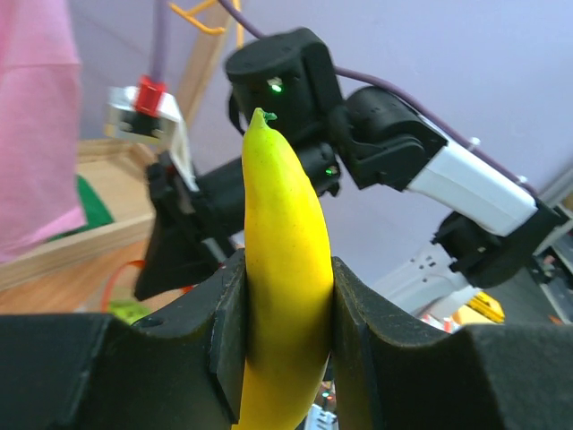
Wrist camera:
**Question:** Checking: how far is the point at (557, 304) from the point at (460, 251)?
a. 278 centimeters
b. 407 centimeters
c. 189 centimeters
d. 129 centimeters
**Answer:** b. 407 centimeters

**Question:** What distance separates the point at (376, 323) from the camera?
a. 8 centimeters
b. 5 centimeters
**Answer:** a. 8 centimeters

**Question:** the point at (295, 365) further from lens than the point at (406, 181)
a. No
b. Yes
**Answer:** a. No

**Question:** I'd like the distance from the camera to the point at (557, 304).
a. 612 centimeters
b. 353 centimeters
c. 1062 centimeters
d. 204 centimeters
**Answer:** b. 353 centimeters

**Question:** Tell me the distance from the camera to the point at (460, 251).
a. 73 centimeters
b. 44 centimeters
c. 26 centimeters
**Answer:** b. 44 centimeters

